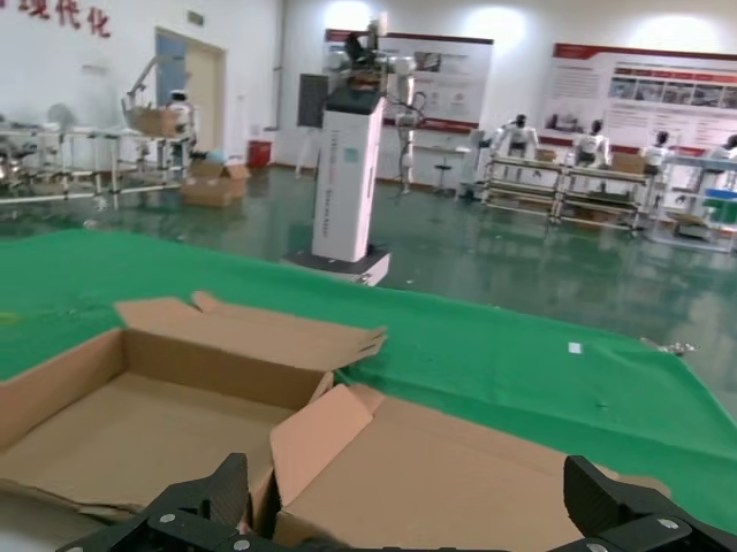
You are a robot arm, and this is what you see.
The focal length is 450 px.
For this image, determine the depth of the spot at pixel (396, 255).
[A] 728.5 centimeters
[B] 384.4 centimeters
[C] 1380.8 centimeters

B

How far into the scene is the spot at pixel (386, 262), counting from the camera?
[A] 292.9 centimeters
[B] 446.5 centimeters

A

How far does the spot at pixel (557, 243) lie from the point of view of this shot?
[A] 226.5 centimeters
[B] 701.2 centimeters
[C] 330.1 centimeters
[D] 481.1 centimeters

D

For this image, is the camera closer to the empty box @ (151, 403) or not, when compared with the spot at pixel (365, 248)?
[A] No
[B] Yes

B

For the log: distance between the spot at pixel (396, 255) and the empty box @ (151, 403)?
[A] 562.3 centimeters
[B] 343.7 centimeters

B

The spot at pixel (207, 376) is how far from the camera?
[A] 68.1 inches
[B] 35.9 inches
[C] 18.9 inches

C

